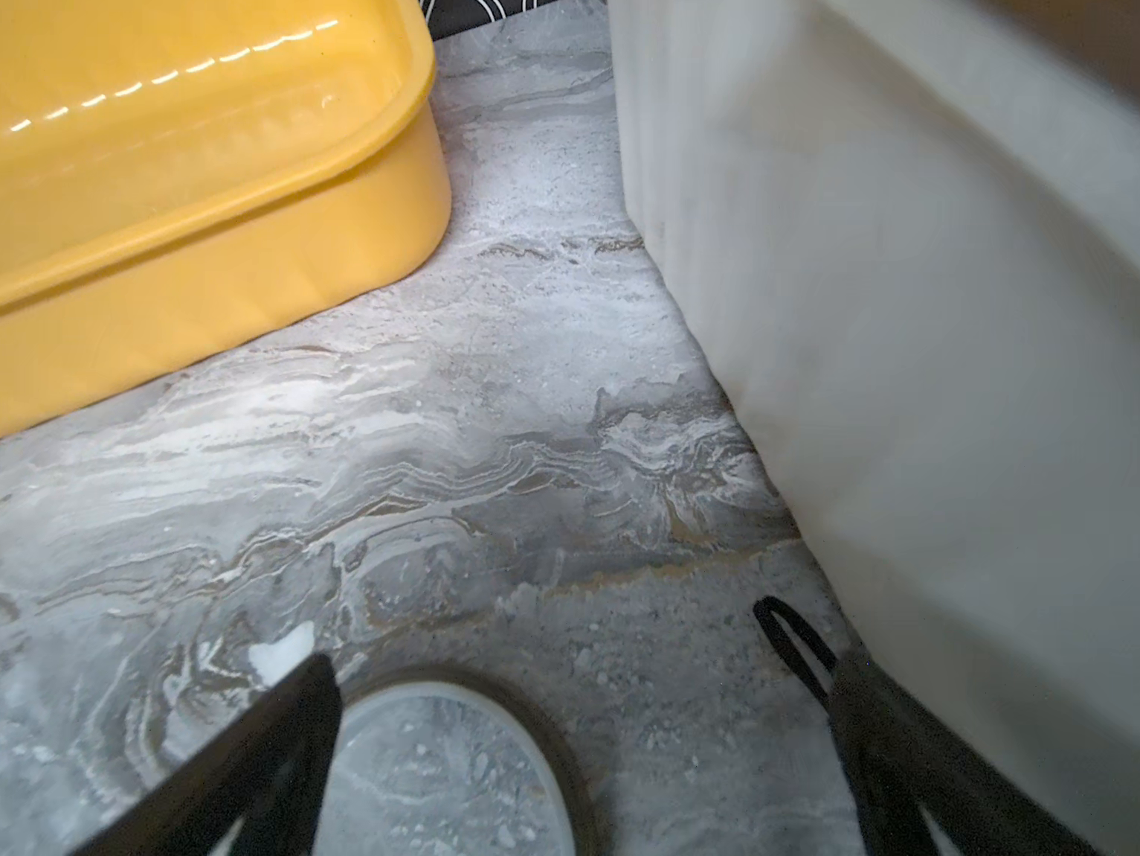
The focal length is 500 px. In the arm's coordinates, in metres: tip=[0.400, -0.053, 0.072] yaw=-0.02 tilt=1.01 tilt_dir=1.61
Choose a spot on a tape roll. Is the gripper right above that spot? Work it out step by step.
Tape roll: pixel (451, 768)
Going straight down, the gripper lands at: (609, 701)
Error right in the picture ≈ -0.046 m
Error up in the picture ≈ -0.016 m
Picture right, in the arm's axes = (cos(yaw), sin(yaw)) = (cos(-0.02), sin(-0.02)) = (1.000, -0.020)
Picture up, in the arm's axes = (-sin(yaw), cos(yaw)) = (0.020, 1.000)
Move = error right × picture right + error up × picture up = -0.046 × (1.000, -0.020) + (-0.016) × (0.020, 1.000) = (-0.046, -0.015) m
New position = tip + move = (0.400, -0.053) + (-0.046, -0.015) = (0.354, -0.068) m
Length of the move = √((-0.046)² + (-0.015)²) = 0.048 m
Lined up (within 0.02 m)? 0.048 ≥ 0.02, so no
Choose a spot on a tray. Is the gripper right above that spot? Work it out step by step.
Tray: pixel (127, 158)
Going straight down, the gripper lands at: (609, 701)
Error right in the picture ≈ -0.261 m
Error up in the picture ≈ 0.239 m
Picture right, in the arm's axes = (cos(yaw), sin(yaw)) = (cos(-0.02), sin(-0.02)) = (1.000, -0.020)
Picture up, in the arm's axes = (-sin(yaw), cos(yaw)) = (0.020, 1.000)
Move = error right × picture right + error up × picture up = -0.261 × (1.000, -0.020) + 0.239 × (0.020, 1.000) = (-0.256, 0.244) m
New position = tip + move = (0.400, -0.053) + (-0.256, 0.244) = (0.144, 0.191) m
Length of the move = √((-0.256)² + 0.244²) = 0.354 m
Lined up (within 0.02 m)? 0.354 ≥ 0.02, so no
